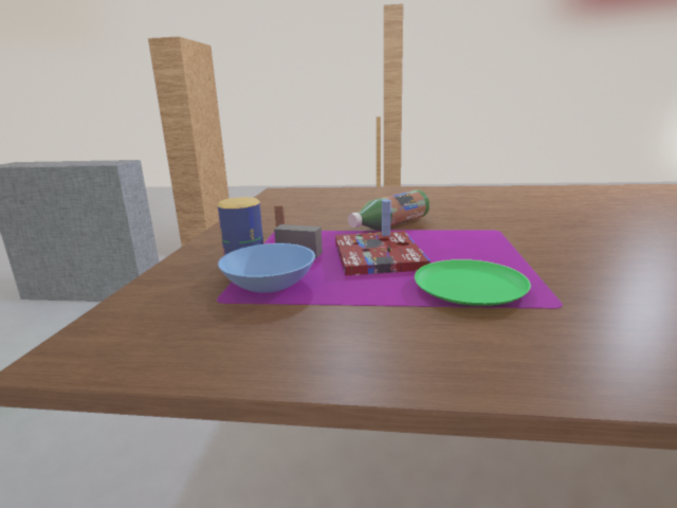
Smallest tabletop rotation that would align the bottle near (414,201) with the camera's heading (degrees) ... 51
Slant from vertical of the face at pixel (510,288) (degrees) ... 89
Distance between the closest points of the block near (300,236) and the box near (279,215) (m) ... 0.108
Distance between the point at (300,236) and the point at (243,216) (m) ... 0.110
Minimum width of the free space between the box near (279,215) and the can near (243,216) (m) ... 0.122
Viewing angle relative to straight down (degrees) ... 71
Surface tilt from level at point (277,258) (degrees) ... 50
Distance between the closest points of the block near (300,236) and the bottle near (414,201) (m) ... 0.115
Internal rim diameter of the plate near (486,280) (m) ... 0.161
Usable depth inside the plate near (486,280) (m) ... 0.010
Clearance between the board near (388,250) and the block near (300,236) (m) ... 0.030
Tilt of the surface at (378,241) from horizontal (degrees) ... 3
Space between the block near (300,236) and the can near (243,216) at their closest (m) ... 0.022
